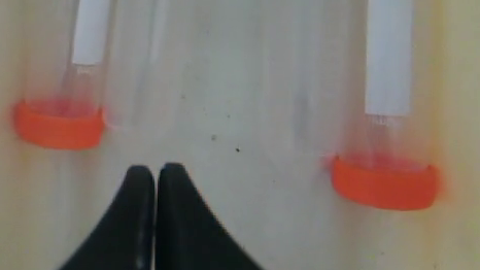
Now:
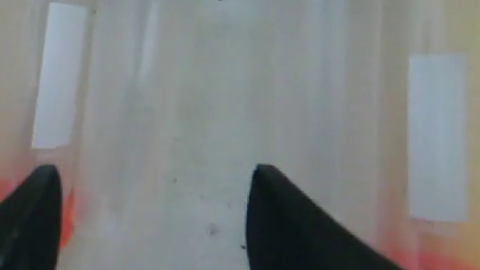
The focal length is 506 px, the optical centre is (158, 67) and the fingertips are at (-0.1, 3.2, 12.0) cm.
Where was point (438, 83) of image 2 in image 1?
[390, 11]
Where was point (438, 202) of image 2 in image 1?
[388, 101]
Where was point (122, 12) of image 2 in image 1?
out of view
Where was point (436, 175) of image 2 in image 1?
[387, 80]
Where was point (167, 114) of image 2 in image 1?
[179, 42]
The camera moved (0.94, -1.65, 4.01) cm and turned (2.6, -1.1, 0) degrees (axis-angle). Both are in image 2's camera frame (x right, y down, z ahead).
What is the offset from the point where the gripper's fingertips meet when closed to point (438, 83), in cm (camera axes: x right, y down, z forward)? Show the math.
Match in image 1: (390, 11)
Lens distortion: small
Corrected for the turn = (390, 11) rotated by (-2.6, 1.1, 0) degrees = (401, 34)
Shift in y = 34 - 83 = -49 px
Pixels from centre = 34 - 67 = -33 px
Depth = (focal length × move down - pixels from centre × move ahead) / shift = (506 × (-1.65) - (-33) × 4.01) / (-49) = (-834.9 - (-132.33)) / (-49) = -702.57 / (-49) = 14.3 cm
Right of the camera = (x - centre x) × depth / focal length = (438 - 158) × 14.3 / 506 = 7.9 cm
Down from the camera = (y - centre y) × depth / focal length = (83 - 67) × 14.3 / 506 = 0.5 cm
Offset = (right, down, depth) - fingertips = (7.9, 0.5, 14.3) - (-0.1, 3.2, 12.0) = (8.0, -2.7, 2.3) cm
Would closing now pinch that exact spot? no
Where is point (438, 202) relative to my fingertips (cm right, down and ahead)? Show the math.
Match in image 1: (388, 101)
Lens distortion: small
Corrected for the turn = (388, 101) rotated by (-2.6, 1.1, 0) degrees = (401, 125)
Shift in y = 125 - 202 = -77 px
Pixels from centre = 125 - 67 = 58 px
Depth = (focal length × move down - pixels from centre × move ahead) / shift = (506 × (-1.65) - 58 × 4.01) / (-77) = (-834.9 - 232.58) / (-77) = -1067.48 / (-77) = 13.9 cm
Right of the camera = (x - centre x) × depth / focal length = (438 - 158) × 13.9 / 506 = 7.7 cm
Down from the camera = (y - centre y) × depth / focal length = (202 - 67) × 13.9 / 506 = 3.7 cm
Offset = (right, down, depth) - fingertips = (7.7, 3.7, 13.9) - (-0.1, 3.2, 12.0) = (7.8, 0.5, 1.9) cm
Would closing now pinch that exact spot? no
